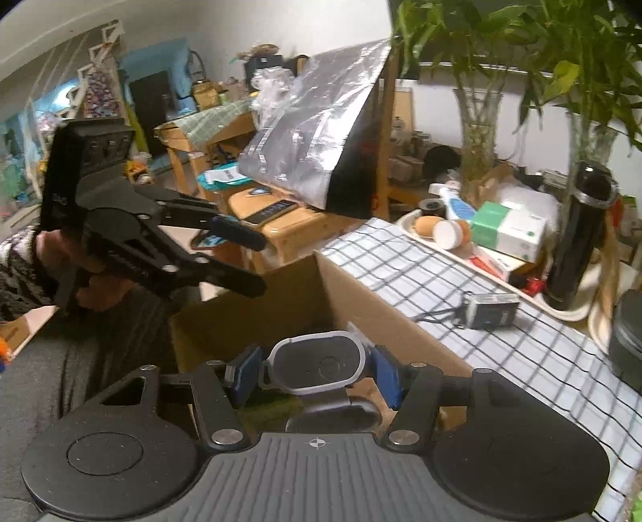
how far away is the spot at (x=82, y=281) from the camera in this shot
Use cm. 20.6 cm
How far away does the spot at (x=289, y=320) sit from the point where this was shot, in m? 0.315 m
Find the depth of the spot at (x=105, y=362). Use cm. 24.7 cm
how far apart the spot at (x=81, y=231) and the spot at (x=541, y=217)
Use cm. 64.5 cm
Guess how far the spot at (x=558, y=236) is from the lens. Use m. 0.359 m
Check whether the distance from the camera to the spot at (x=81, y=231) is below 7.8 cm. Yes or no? No
